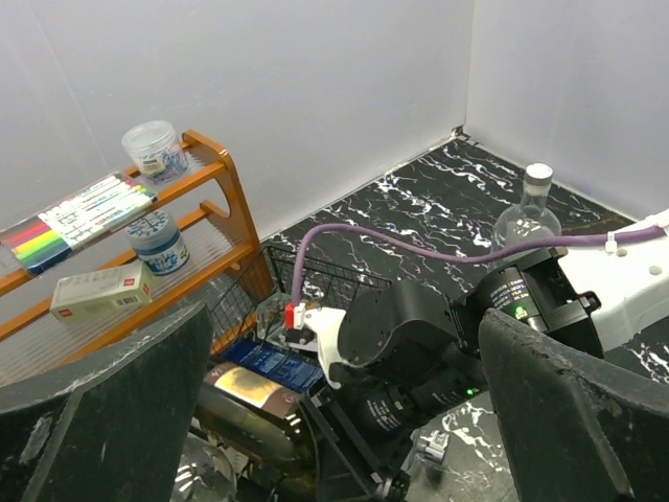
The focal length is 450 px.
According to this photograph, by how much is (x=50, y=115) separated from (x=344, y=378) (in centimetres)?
55.8

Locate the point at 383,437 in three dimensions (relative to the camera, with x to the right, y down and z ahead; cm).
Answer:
(3.9, 14.8, 35.7)

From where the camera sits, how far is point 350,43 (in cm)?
82.9

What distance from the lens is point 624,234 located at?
28.8cm

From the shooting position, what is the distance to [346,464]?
0.365 meters

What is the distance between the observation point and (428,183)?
963 mm

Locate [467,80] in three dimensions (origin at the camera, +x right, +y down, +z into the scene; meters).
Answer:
(0.311, -0.398, 1.045)

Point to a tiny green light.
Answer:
[468,392]

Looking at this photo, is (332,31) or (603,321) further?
(332,31)

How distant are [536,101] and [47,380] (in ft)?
3.306

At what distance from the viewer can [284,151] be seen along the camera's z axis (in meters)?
0.866

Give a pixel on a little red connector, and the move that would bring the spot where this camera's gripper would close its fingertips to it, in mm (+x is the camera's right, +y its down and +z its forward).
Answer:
(290,313), offset (-41, 35, 249)

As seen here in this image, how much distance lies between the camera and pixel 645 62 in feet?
2.318

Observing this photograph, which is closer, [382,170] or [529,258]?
[529,258]

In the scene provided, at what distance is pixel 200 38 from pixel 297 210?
0.367 m

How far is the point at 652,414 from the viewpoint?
0.062 meters

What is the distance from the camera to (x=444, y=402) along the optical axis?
0.319m

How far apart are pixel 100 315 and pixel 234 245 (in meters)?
0.208

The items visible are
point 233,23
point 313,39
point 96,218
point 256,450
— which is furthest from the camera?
point 313,39
